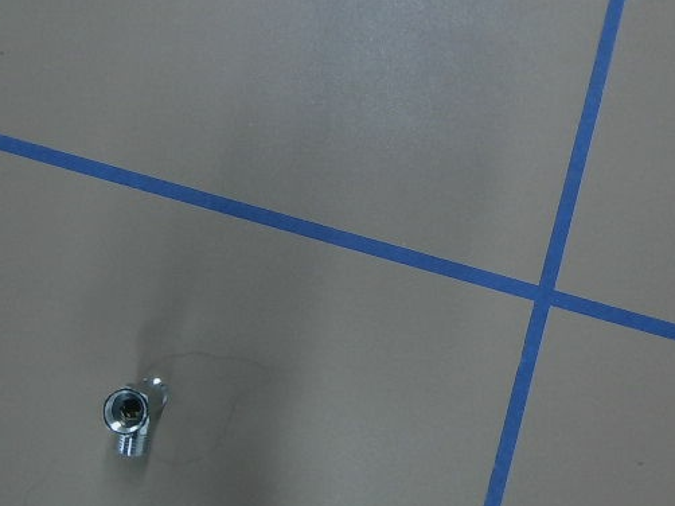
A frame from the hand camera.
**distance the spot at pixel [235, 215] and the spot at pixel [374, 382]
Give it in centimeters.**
13.7 cm

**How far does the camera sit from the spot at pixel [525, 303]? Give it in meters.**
0.403 m

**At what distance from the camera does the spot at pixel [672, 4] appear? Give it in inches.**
16.6 in

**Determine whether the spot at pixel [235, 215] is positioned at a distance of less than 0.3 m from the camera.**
No

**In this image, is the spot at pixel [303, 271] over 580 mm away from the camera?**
No

